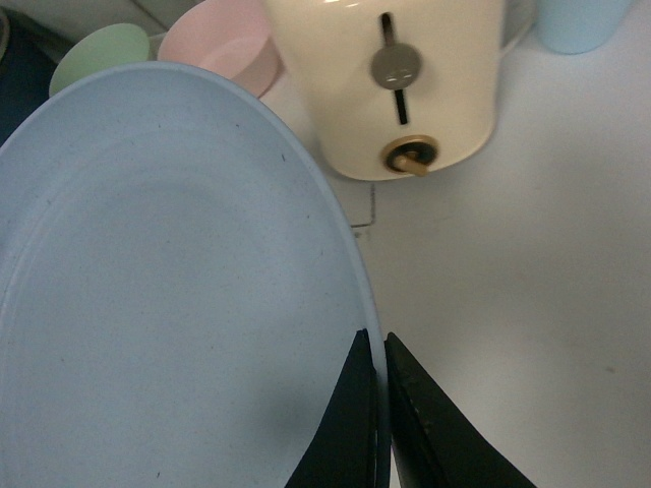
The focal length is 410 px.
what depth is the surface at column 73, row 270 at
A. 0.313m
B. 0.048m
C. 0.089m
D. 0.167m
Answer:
D
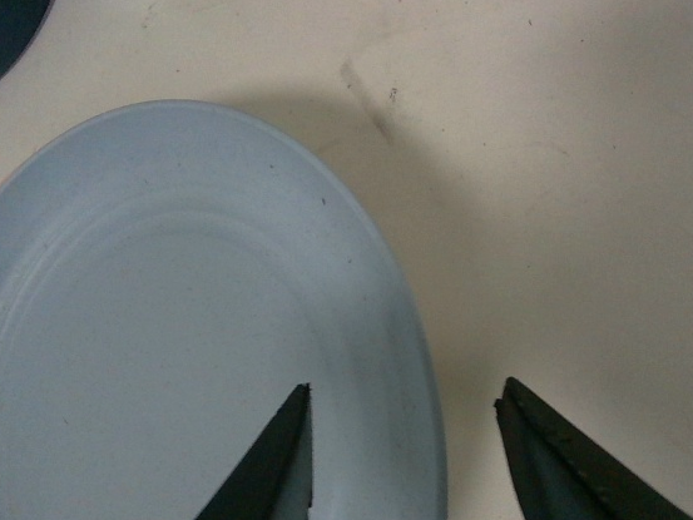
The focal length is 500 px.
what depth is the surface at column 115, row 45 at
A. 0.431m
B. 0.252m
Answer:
B
